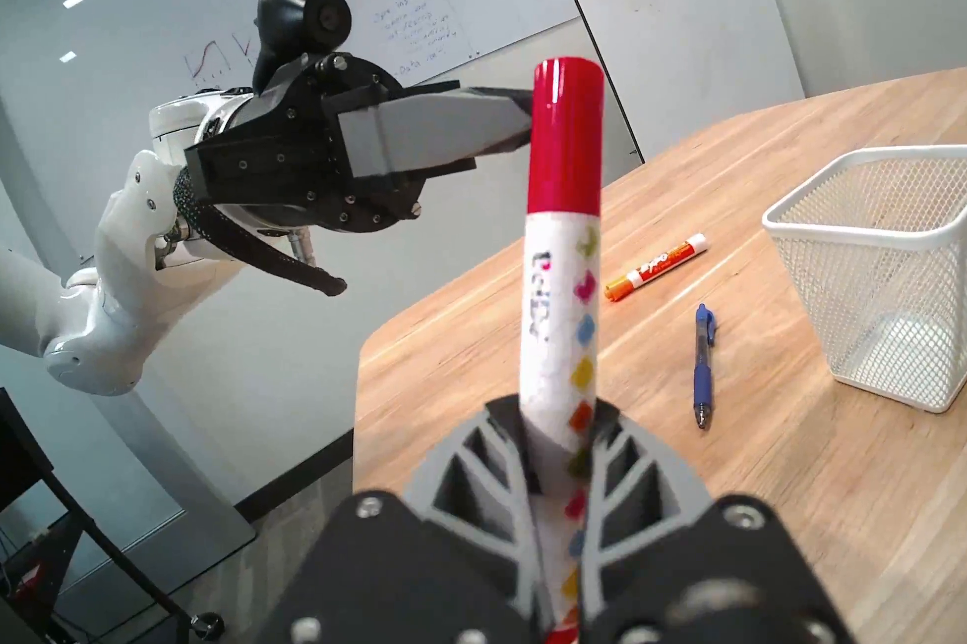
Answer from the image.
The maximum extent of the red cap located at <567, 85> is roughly 3 cm.
